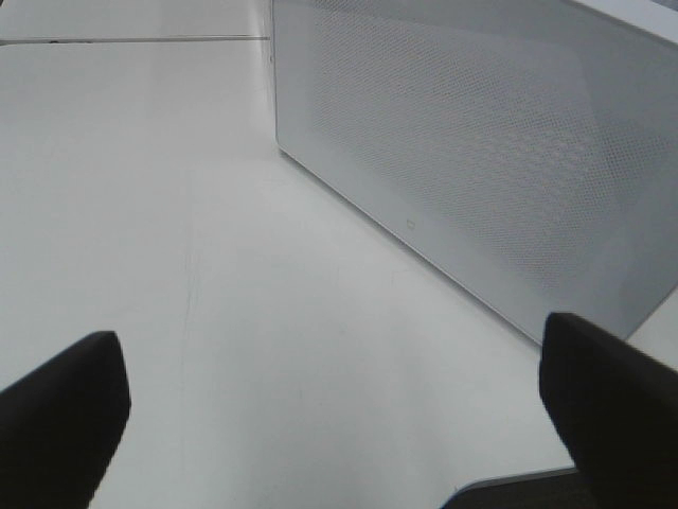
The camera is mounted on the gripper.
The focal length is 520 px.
- What depth would a depth sensor at the camera report for the surface at column 227, row 32?
[A] 40.6 cm [B] 70.4 cm
- [B] 70.4 cm
- What depth would a depth sensor at the camera report for the surface at column 64, row 92?
[A] 59.3 cm [B] 31.7 cm [C] 9.1 cm [D] 17.0 cm
- [A] 59.3 cm
- What depth would a depth sensor at the camera report for the surface at column 291, row 67?
[A] 22.3 cm [B] 93.6 cm [C] 45.7 cm
- [C] 45.7 cm
- What depth would a depth sensor at the camera report for the surface at column 322, row 350?
[A] 19.8 cm [B] 39.9 cm [C] 80.6 cm
- [B] 39.9 cm
- What depth would a depth sensor at the camera report for the surface at column 469, row 115?
[A] 17.3 cm [B] 34.1 cm
- [B] 34.1 cm
